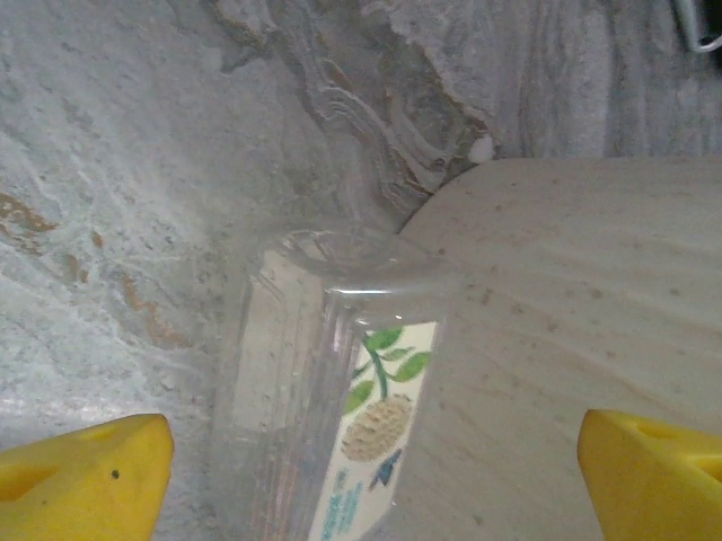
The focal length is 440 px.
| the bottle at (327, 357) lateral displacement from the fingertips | left: 1.1 centimetres |
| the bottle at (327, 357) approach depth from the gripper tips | 2.3 centimetres |
